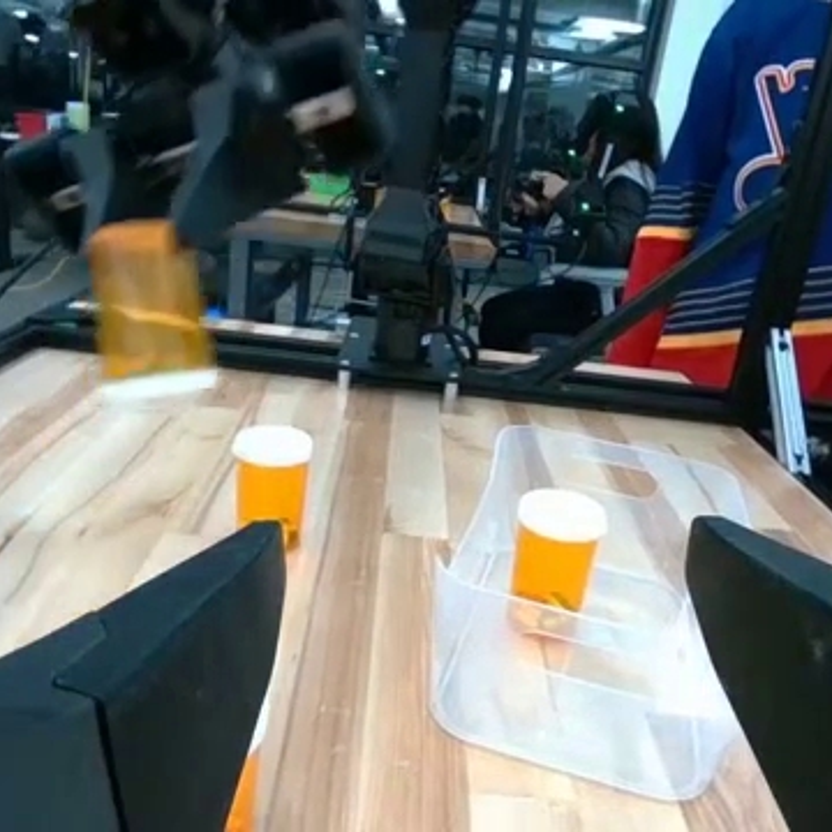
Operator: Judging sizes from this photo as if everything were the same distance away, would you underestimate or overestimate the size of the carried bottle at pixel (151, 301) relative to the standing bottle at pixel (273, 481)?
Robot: Overestimate
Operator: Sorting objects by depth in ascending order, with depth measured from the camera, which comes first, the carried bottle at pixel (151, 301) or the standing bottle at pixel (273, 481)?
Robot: The carried bottle
